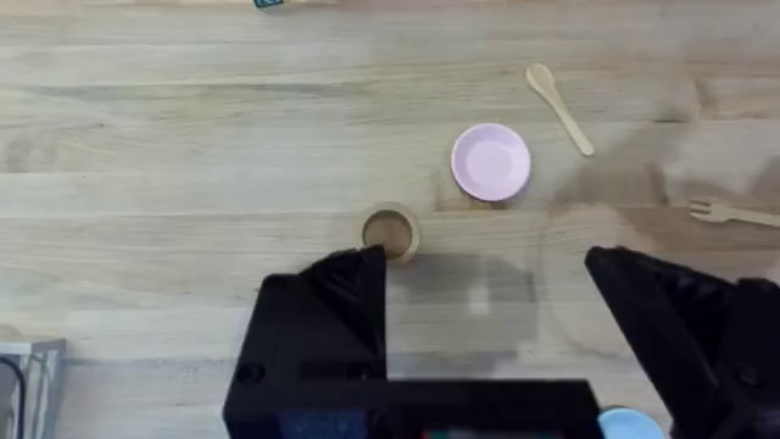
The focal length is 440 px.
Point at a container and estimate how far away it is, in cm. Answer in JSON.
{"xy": [390, 232], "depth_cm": 41.9}
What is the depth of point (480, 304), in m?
0.43
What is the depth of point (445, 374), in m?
0.42
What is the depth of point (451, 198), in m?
0.45
